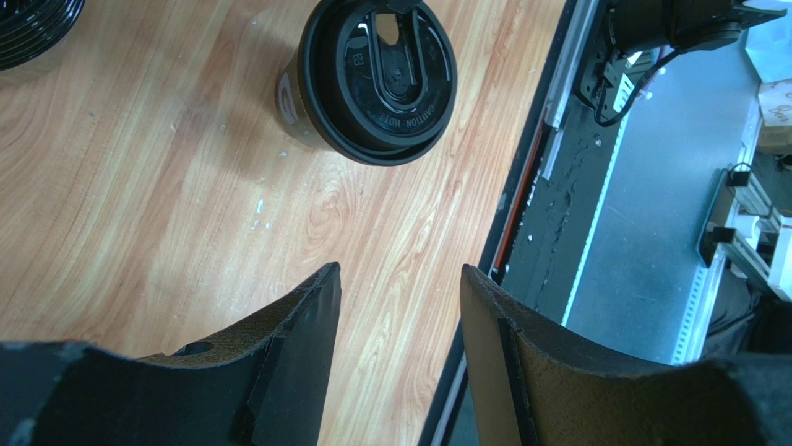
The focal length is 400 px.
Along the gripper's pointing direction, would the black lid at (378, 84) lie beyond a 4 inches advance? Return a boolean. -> false
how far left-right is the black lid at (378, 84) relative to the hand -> left 1.1 centimeters
